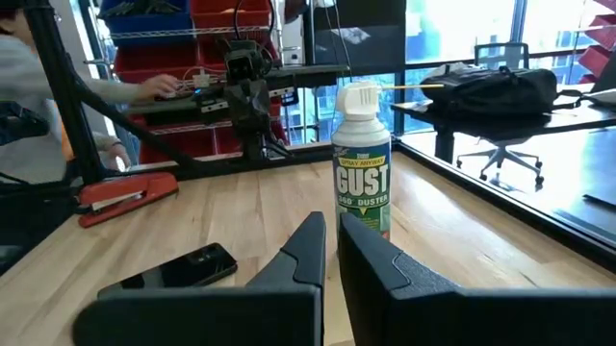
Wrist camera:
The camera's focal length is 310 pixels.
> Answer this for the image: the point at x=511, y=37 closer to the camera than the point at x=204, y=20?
No.
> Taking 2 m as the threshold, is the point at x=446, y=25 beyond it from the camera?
Yes.
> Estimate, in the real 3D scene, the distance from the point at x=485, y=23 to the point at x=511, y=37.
0.39 m.
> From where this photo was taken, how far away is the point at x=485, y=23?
3.47 m.
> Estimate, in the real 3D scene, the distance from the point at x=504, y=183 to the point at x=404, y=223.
2.48 m.
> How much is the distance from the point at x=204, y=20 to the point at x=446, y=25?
2.66 m.
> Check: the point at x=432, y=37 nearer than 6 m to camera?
Yes.
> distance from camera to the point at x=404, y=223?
0.46 m.
